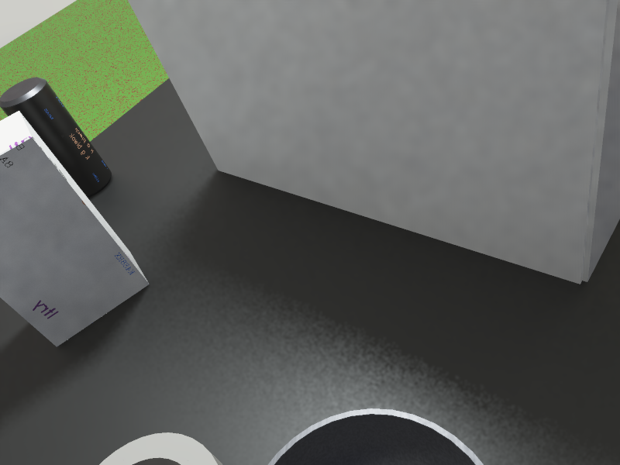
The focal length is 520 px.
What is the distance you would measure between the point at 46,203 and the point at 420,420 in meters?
0.305

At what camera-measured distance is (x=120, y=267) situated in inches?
17.74

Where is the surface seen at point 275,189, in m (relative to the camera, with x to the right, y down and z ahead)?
(-0.034, -0.043, 0.520)

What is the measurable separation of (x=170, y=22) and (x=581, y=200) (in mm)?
337

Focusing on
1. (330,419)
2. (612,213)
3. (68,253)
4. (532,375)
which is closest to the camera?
(330,419)

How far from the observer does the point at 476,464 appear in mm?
248

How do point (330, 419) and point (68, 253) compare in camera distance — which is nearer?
point (330, 419)

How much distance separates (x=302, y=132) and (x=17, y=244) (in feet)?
0.769

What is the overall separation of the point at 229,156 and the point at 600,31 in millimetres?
370

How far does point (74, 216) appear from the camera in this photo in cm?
40.7

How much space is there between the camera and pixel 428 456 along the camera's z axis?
10.84 inches

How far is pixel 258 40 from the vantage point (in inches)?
14.86

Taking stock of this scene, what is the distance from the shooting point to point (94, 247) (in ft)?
1.405

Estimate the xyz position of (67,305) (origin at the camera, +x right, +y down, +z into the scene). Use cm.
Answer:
(-20.4, 6.2, 44.0)

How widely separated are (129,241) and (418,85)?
1.125 ft

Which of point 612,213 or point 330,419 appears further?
point 612,213

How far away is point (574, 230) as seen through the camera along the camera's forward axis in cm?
31.9

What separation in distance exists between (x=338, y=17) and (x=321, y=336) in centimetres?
21.6

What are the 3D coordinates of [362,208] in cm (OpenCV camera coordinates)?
(4.5, -2.1, 44.8)

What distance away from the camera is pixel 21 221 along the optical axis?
38.7 cm

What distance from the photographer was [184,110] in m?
0.701

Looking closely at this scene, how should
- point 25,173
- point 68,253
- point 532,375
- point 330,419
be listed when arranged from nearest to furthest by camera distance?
1. point 330,419
2. point 532,375
3. point 25,173
4. point 68,253

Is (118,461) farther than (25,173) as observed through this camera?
No
